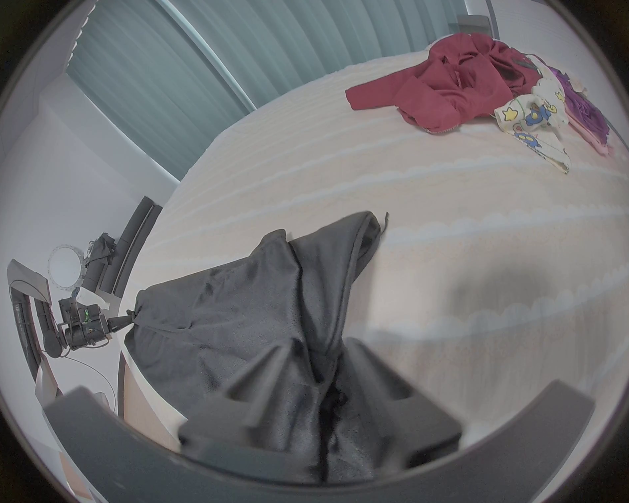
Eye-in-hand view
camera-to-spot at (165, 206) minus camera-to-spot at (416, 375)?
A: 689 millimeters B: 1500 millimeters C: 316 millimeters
A: 689 millimeters
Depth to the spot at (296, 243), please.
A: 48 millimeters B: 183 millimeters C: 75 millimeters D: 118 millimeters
B: 183 millimeters
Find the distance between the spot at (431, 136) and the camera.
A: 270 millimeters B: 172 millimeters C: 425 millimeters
B: 172 millimeters
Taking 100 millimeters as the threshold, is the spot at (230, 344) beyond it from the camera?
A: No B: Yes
B: Yes
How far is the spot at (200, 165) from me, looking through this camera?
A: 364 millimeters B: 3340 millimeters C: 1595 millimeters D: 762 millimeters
D: 762 millimeters
